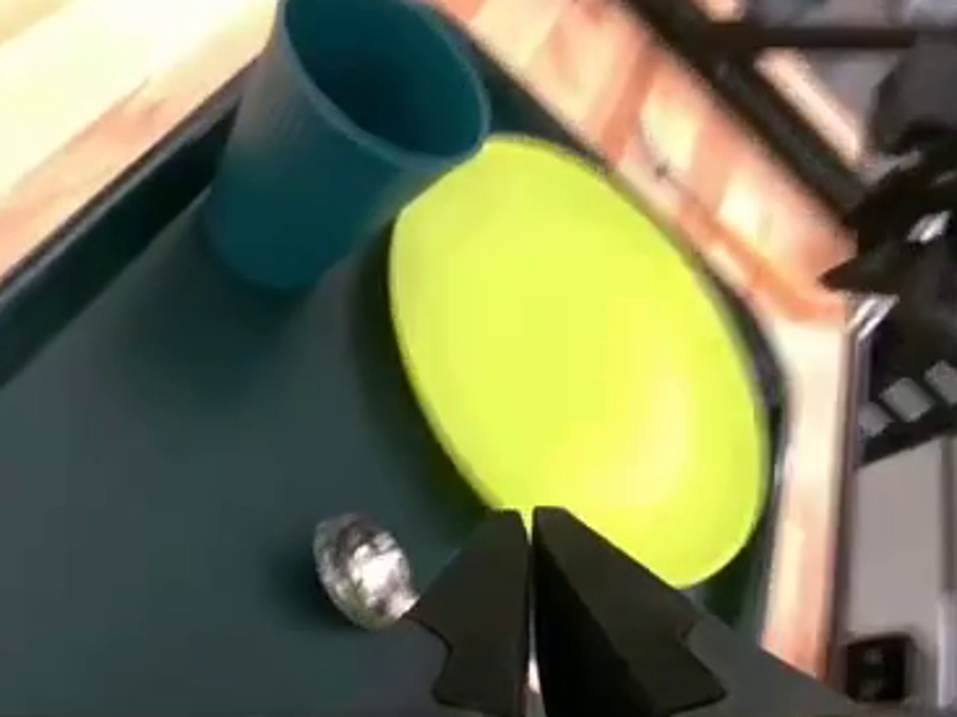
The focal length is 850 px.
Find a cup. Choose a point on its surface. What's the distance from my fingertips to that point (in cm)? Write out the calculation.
Where the fingertips would meet: pixel (527, 547), depth ≈ 11.0 cm
Cup: pixel (311, 181), depth ≈ 27.9 cm
Ahead = object depth − fingertip depth = 27.9 − 11.0 = 16.9 cm
Right of the fingertips ≈ -5.5 cm
Down from the fingertips ≈ -9.1 cm
Distance = √(ahead² + right² + down²) = √(16.9² + (-5.5)² + (-9.1)²) = 20.0 cm
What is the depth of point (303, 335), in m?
0.352
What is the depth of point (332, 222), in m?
0.295
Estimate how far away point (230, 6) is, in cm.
41.1
